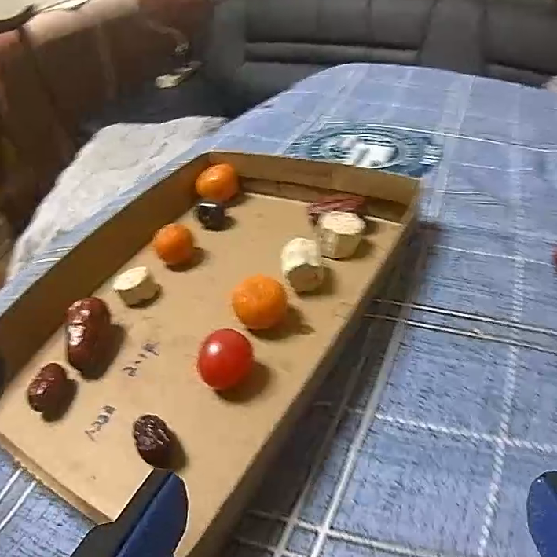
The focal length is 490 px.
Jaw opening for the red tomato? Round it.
3 cm
